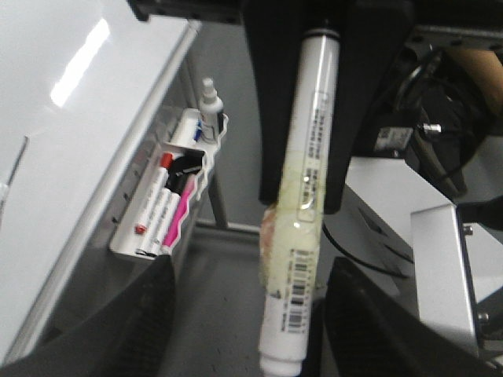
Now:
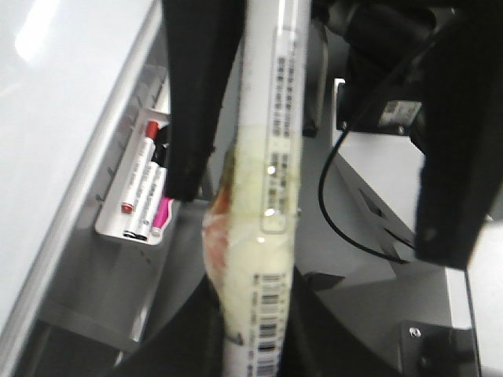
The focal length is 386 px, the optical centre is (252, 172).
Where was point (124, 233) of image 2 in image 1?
[136, 252]
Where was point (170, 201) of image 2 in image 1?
[180, 224]
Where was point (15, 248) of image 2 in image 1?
[39, 253]
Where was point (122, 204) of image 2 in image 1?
[136, 226]
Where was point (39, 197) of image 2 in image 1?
[63, 210]
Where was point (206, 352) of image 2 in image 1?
on the gripper
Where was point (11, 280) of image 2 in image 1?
[34, 280]
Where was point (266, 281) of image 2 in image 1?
moved
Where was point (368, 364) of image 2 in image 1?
on the gripper
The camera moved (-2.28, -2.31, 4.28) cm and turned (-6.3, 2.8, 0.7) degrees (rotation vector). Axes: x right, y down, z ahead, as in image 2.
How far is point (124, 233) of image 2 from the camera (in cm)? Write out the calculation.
In image 1: (136, 252)
Lens distortion: small
Corrected for the turn = (136, 252) rotated by (6.3, -2.8, -0.7) degrees = (118, 211)
Disparity in y = 211 - 233 = -22 px
Pixels from centre = 211 - 172 = 39 px
Depth = (focal length * move down - pixels from centre * move ahead) / disparity = (386 * (-2.31) - 39 * 4.28) / (-22) = (-891.66 - 166.92) / (-22) = -1058.58 / (-22) = 48.1 cm
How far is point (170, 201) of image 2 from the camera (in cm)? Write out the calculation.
In image 1: (180, 224)
Lens distortion: small
Corrected for the turn = (180, 224) rotated by (6.3, -2.8, -0.7) degrees = (161, 183)
Disparity in y = 183 - 201 = -18 px
Pixels from centre = 183 - 172 = 11 px
Depth = (focal length * move down - pixels from centre * move ahead) / disparity = (386 * (-2.31) - 11 * 4.28) / (-18) = (-891.66 - 47.08) / (-18) = -938.74 / (-18) = 52.2 cm
